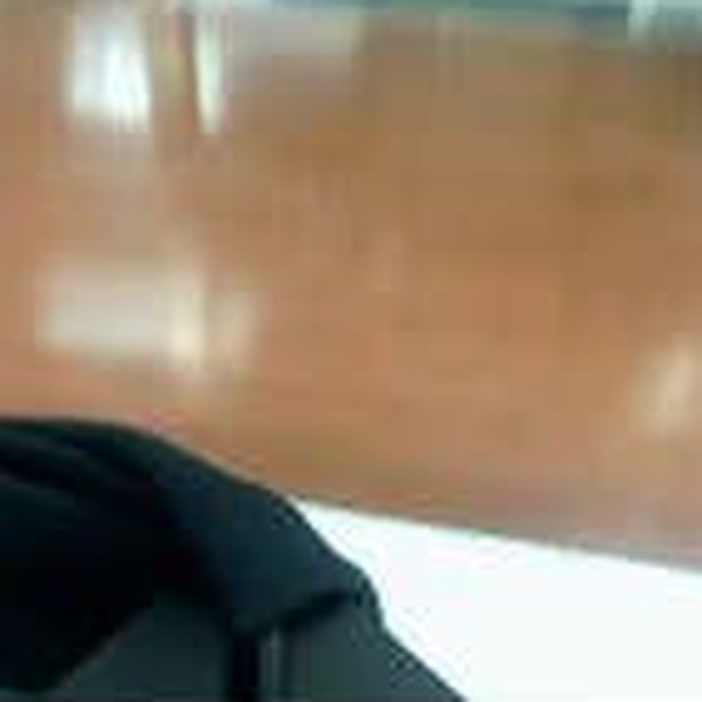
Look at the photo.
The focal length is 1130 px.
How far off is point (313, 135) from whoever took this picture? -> about 9.1 feet
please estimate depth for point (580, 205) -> about 8.6 feet
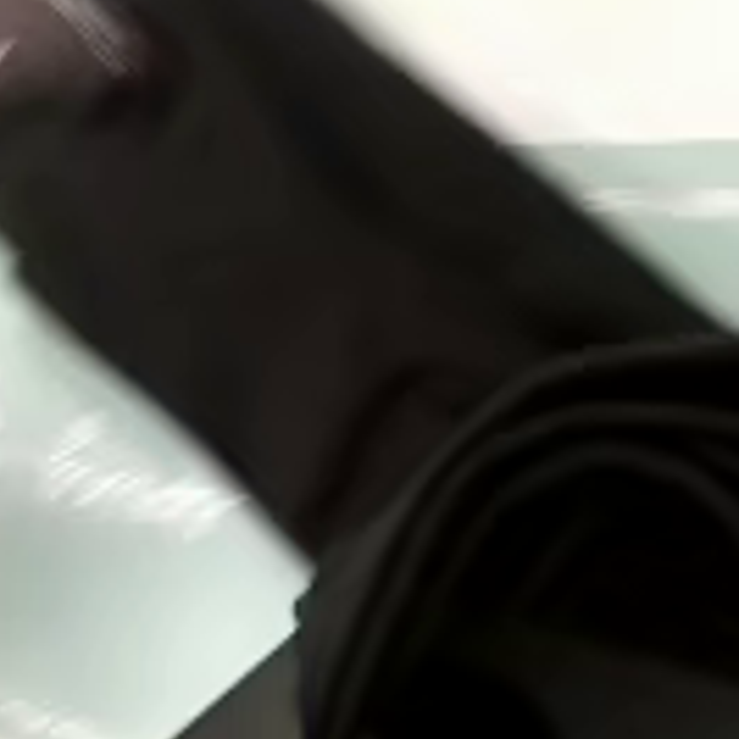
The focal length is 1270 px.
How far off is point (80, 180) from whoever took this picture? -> about 1.7 feet
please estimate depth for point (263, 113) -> about 1.5 feet
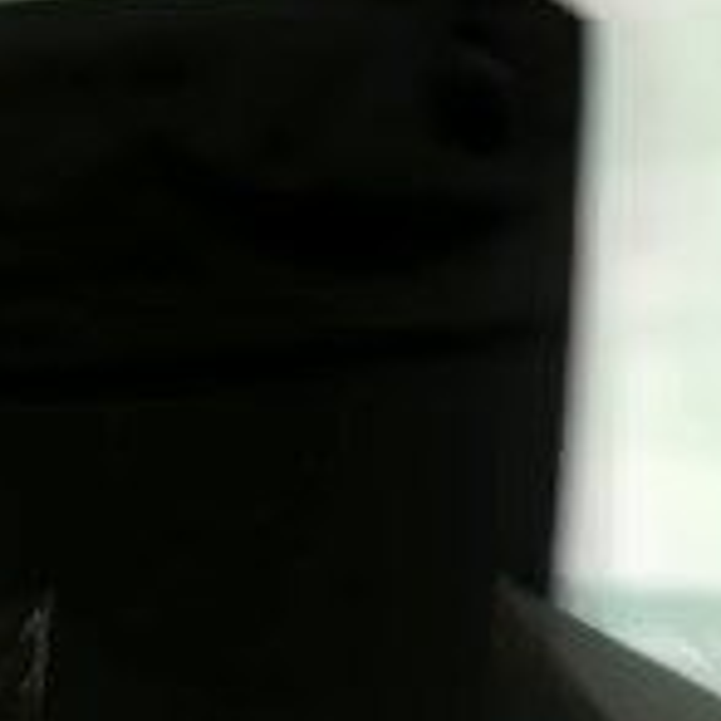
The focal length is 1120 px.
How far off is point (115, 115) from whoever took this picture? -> about 1.1 feet
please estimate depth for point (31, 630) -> about 0.6 feet
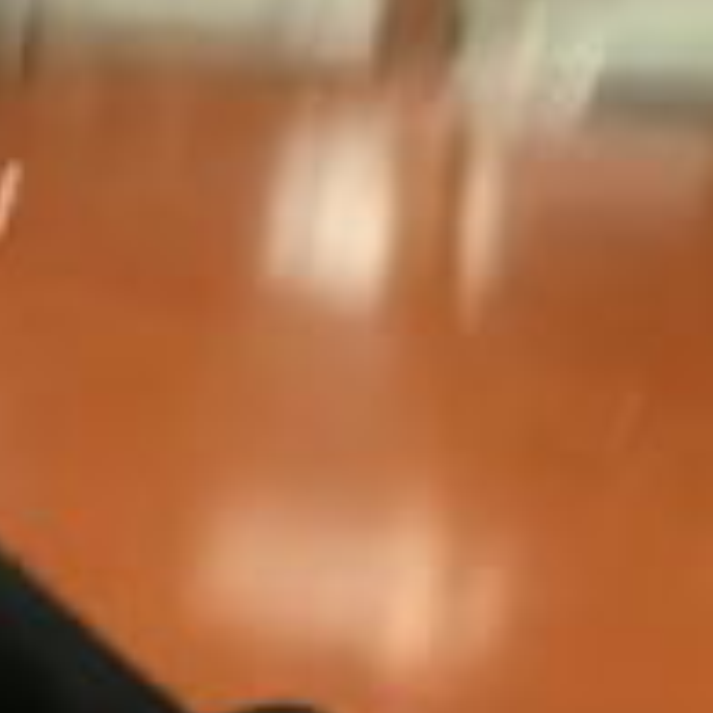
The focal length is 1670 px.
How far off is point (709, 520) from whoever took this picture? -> about 7.8 feet
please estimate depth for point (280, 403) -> about 8.6 feet
